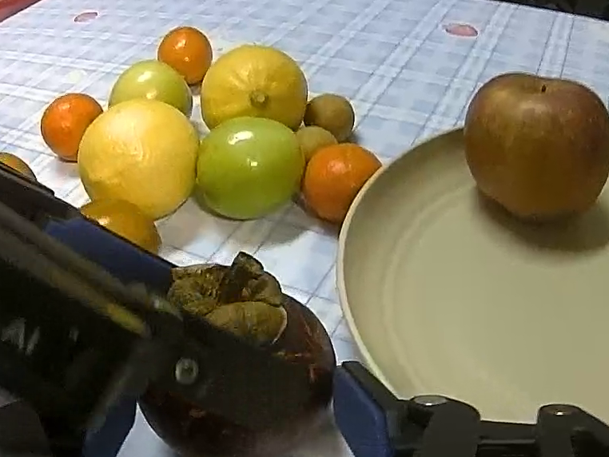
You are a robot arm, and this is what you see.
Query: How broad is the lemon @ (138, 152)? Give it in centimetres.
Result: 5.3
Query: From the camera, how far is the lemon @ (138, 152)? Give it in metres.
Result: 0.253
